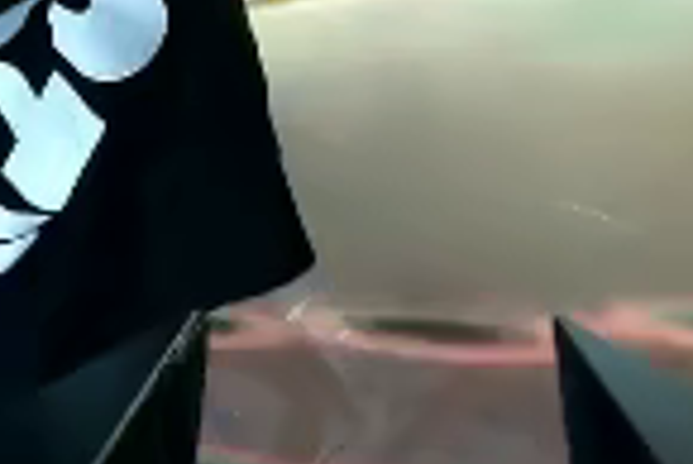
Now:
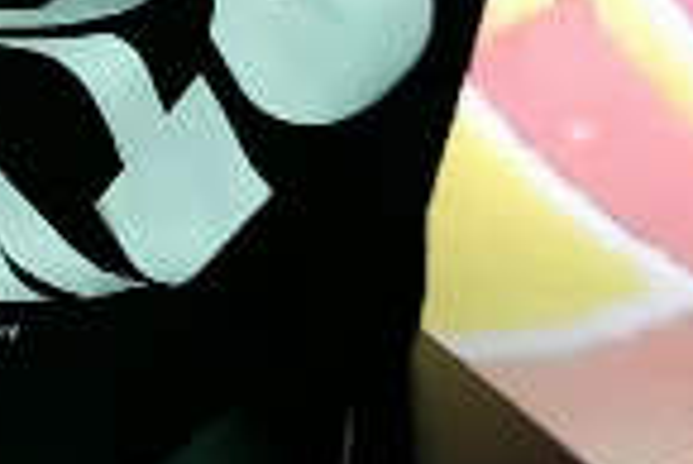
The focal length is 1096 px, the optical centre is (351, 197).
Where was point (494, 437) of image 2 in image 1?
on the gripper
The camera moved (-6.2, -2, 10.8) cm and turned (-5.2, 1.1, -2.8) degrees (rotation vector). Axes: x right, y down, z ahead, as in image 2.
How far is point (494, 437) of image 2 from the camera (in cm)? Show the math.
Match in image 1: it moves with the camera, so can't triangulate
Estimated depth ≈ 14.8 cm
